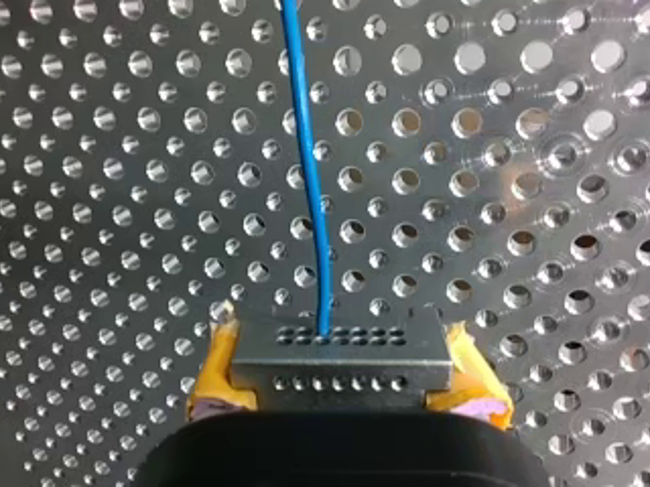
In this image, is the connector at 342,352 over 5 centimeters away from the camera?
yes
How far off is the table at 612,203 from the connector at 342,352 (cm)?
approx 12.6 centimeters
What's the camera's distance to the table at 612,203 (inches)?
7.7 inches, roughly.
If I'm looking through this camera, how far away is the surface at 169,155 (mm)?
It's 241 millimeters away.
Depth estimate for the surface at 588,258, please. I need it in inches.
I'd estimate 8.1 inches.
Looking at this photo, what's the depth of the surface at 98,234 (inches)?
Somewhere near 10.5 inches.
